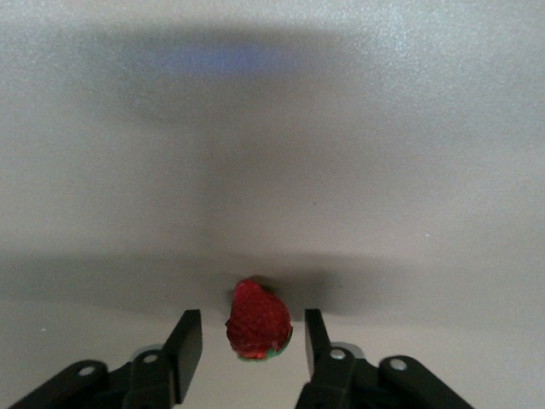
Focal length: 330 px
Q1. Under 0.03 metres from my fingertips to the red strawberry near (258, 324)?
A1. yes

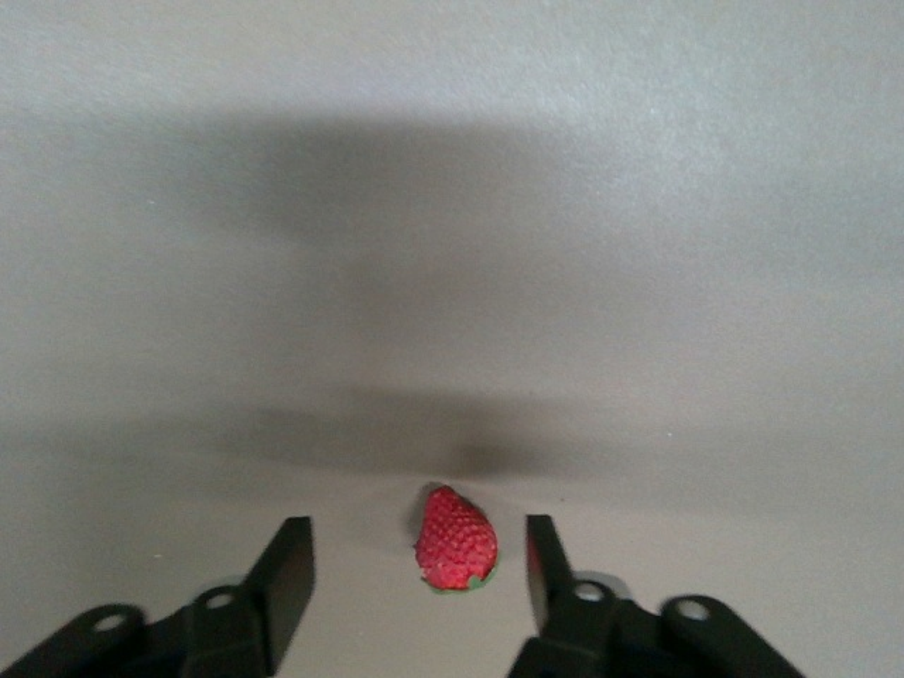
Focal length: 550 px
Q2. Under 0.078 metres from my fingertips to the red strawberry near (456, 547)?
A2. yes

